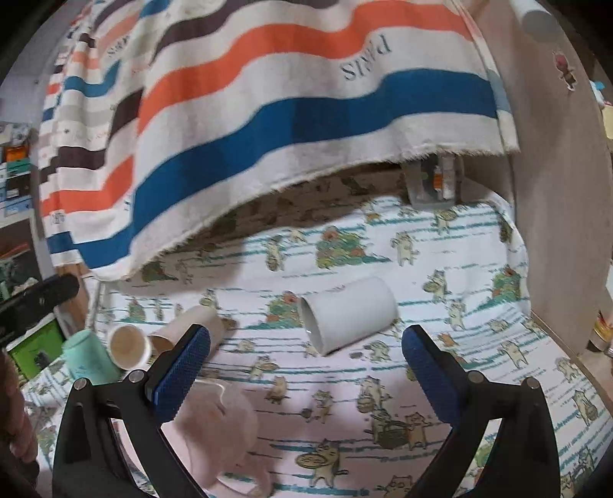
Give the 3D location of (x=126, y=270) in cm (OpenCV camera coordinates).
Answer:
(-34.1, 2.2, 34.9)

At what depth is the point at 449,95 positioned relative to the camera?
197mm

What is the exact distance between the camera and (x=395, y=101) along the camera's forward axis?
0.233 metres

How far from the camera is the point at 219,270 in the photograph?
389 millimetres

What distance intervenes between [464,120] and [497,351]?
286 millimetres

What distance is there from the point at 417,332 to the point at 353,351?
0.667 ft

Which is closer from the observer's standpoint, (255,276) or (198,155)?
(198,155)

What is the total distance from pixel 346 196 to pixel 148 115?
38.6 centimetres

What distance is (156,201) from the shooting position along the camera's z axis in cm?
26.7

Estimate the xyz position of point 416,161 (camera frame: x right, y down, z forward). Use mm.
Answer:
(152, -133, 280)

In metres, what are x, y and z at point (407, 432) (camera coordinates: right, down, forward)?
(0.089, 0.153, 0.151)

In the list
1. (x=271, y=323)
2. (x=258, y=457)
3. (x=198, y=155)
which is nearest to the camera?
(x=258, y=457)

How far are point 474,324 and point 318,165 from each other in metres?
0.327

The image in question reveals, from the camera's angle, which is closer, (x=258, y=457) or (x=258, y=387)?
(x=258, y=457)

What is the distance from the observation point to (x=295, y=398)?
22.2cm

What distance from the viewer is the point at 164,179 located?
0.260 metres

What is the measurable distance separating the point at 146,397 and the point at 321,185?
46.8 centimetres

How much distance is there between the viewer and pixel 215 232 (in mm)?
468

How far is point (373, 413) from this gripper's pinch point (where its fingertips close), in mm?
137

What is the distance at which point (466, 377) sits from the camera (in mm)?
60

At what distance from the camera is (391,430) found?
0.520 ft

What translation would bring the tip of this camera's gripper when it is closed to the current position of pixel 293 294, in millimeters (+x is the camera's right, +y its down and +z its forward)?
(-23, 20, 246)

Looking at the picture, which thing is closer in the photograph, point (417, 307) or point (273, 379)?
point (273, 379)

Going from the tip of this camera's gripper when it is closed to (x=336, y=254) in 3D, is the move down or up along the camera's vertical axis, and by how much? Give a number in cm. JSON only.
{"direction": "up", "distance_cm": 4.3}

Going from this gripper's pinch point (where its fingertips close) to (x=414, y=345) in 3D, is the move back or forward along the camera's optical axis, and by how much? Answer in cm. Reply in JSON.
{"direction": "back", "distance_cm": 3.5}

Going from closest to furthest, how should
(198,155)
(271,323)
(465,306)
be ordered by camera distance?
1. (198,155)
2. (465,306)
3. (271,323)

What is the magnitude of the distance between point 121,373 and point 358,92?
1.961ft
